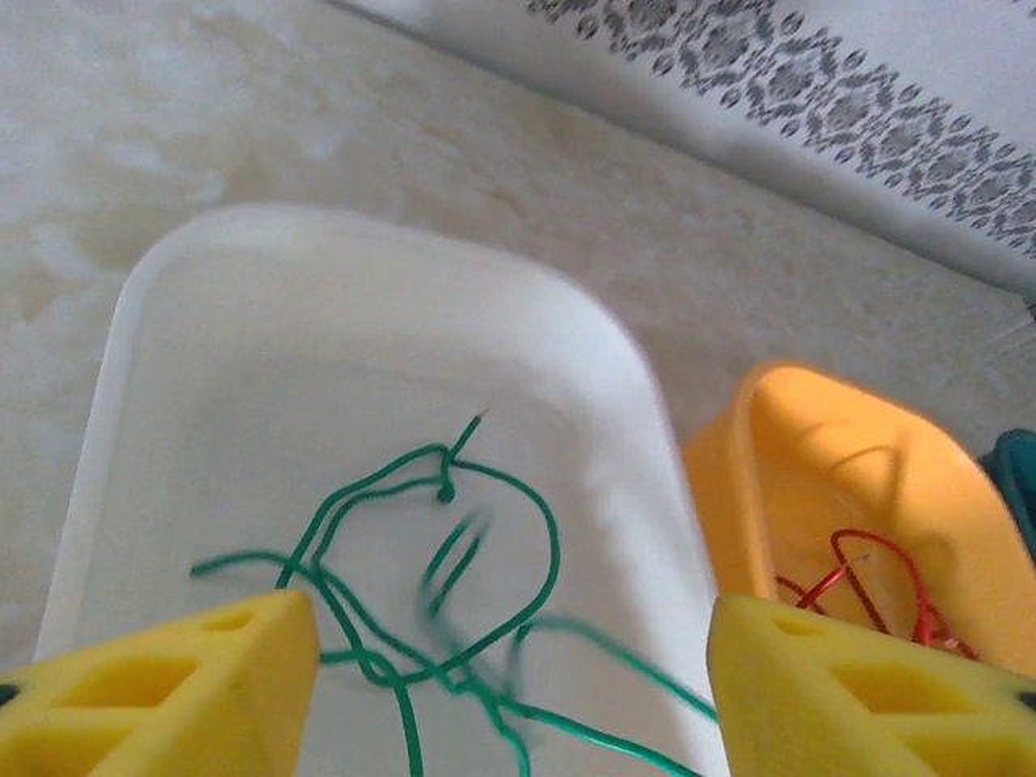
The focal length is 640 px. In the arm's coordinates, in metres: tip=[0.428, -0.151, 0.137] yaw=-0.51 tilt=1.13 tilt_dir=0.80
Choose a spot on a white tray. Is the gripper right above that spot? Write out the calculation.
White tray: at (290, 356)
Spot straight below the gripper: (313, 724)
Error right in the image ≈ -0.031 m
Error up in the image ≈ 0.115 m
Image right, in the arm's axes = (cos(yaw), sin(yaw)) = (cos(-0.51), sin(-0.51)) = (0.873, -0.488)
Image up, in the arm's axes = (-sin(yaw), cos(yaw)) = (0.488, 0.873)
Move = error right · image right + error up · image up = -0.031 · (0.873, -0.488) + 0.115 · (0.488, 0.873) = (0.029, 0.116) m
Goal = tip + move = (0.428, -0.151) + (0.029, 0.116) = (0.457, -0.035) m
Length of the move = √(0.029² + 0.116²) = 0.120 m
Lined up (within 0.02 m)? 0.120 ≥ 0.02, so no
